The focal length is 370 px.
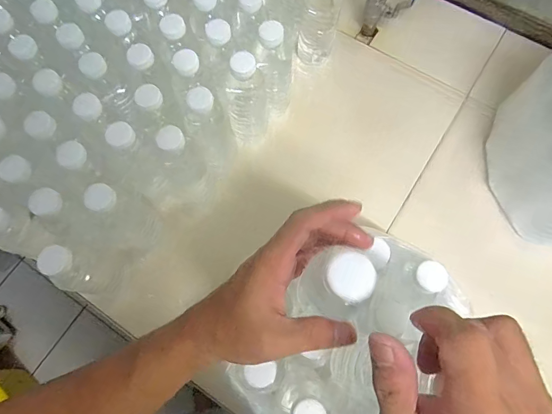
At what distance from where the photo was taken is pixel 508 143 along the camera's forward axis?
0.546 meters

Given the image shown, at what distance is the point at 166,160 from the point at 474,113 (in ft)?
1.649

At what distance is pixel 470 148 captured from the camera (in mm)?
597

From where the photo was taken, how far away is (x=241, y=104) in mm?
549

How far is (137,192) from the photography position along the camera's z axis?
20.79 inches

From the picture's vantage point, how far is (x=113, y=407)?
0.853 feet

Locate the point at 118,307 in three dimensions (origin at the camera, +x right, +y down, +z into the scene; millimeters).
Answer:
(-232, 147, 540)

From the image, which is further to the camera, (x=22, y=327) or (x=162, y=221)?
(x=22, y=327)

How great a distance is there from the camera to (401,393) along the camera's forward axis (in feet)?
0.641

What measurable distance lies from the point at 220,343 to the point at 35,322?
1516mm

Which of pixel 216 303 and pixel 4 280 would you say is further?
pixel 4 280

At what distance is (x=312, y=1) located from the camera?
52.3 centimetres

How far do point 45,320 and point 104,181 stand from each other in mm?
1266

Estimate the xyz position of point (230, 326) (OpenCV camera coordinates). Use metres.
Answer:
(-0.033, 0.085, 0.266)

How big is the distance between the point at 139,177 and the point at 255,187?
7.45 inches

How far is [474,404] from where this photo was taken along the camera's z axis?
0.177 metres

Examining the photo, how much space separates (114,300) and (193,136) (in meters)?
0.269

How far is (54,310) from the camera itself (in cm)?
147.1

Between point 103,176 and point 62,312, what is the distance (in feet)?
4.166

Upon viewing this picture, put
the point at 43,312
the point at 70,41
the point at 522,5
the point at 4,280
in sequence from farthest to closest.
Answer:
the point at 43,312 > the point at 4,280 > the point at 522,5 > the point at 70,41

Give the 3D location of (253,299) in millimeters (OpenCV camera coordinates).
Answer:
(-16, 66, 265)

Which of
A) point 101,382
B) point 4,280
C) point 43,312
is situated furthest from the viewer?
point 43,312
